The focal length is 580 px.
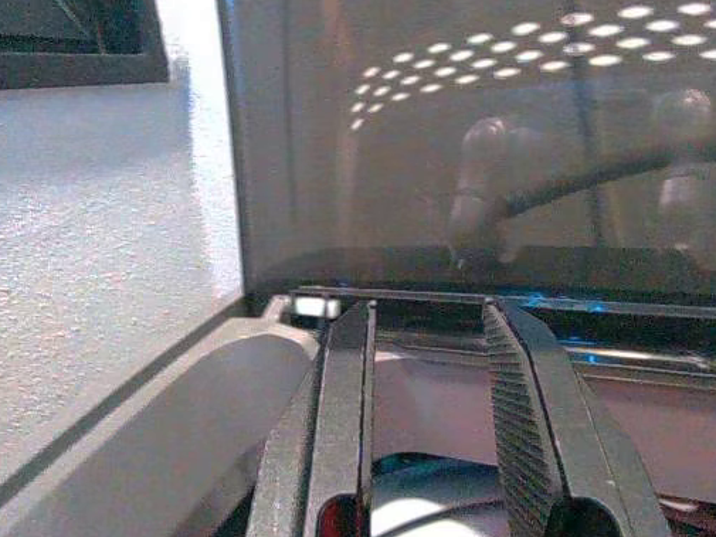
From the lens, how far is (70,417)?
9.89 inches

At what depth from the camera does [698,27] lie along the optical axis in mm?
246

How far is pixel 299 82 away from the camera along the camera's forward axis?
32.5 centimetres

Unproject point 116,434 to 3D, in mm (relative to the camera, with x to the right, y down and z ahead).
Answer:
(-106, 73, 257)

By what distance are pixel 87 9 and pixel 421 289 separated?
14.37 inches

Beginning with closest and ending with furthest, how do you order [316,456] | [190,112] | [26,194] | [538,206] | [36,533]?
[316,456] < [36,533] < [538,206] < [26,194] < [190,112]

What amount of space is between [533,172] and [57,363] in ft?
1.236

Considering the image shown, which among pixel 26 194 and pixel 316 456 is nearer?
pixel 316 456

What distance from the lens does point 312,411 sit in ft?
0.261

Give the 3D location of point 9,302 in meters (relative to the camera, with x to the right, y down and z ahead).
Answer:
(-0.244, 0.023, 0.406)

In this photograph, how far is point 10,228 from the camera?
1.315 ft

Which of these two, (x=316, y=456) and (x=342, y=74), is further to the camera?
(x=342, y=74)

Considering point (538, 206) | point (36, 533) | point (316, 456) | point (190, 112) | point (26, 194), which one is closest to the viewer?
point (316, 456)

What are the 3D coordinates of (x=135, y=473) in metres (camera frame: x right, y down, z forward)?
(-0.101, 0.093, 0.265)

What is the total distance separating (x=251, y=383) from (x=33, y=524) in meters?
0.125

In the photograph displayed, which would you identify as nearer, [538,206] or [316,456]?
[316,456]

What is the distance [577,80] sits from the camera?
0.892 ft

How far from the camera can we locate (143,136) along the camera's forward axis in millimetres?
509

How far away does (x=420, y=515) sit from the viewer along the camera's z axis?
14.22 inches

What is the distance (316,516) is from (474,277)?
271mm

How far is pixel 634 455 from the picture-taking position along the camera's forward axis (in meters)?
0.073

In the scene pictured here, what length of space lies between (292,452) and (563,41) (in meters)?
0.255

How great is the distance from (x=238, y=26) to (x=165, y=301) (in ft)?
1.027
